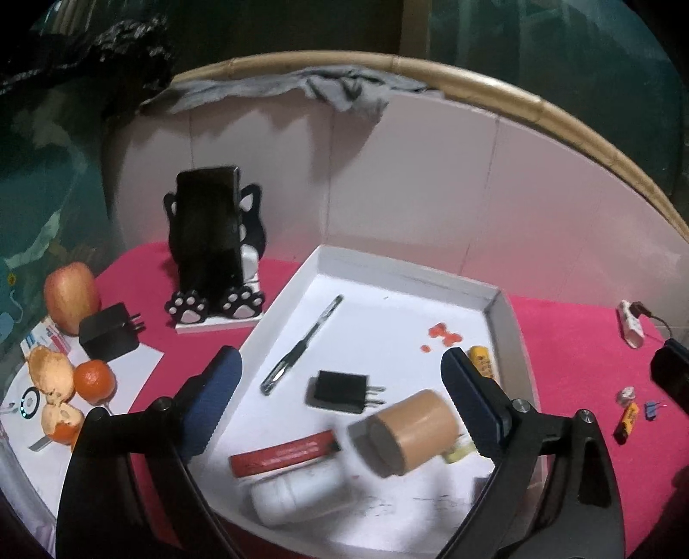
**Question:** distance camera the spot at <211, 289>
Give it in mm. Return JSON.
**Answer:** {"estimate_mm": 260}

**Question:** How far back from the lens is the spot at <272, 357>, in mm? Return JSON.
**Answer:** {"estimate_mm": 233}

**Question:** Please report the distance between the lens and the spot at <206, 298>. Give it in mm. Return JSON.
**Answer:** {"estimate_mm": 239}

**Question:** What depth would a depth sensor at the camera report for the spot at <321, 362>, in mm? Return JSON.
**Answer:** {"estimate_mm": 237}

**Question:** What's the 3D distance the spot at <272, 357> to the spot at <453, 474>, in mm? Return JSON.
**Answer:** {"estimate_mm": 188}

